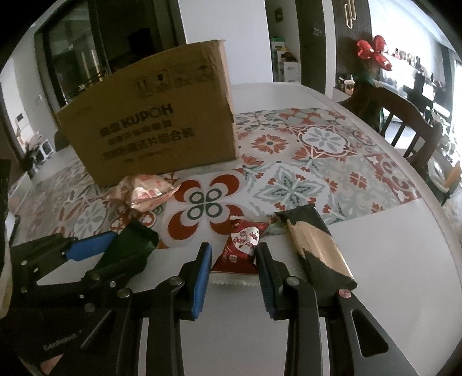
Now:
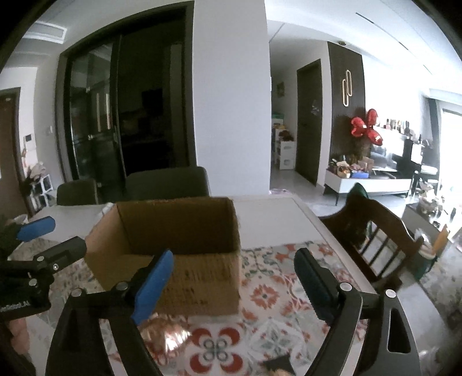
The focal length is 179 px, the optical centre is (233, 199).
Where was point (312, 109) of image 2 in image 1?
[314, 30]
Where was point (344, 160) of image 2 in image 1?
[351, 79]
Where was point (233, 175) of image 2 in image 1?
hidden
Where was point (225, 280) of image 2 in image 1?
[207, 80]
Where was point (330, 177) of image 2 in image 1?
[337, 94]
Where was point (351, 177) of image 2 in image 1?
hidden
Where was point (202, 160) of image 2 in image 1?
hidden
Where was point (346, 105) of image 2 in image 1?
[351, 27]
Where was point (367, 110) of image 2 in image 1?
[374, 36]
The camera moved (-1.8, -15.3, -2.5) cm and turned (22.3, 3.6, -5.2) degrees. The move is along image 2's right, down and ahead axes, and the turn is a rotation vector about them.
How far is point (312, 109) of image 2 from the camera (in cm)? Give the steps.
Same point in image 1: (314, 30)
Lens distortion: too large to triangulate
Estimated depth ≈ 252.6 cm
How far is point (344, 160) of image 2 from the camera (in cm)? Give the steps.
Same point in image 1: (351, 79)
Lens distortion: too large to triangulate
Estimated depth ≈ 209.7 cm
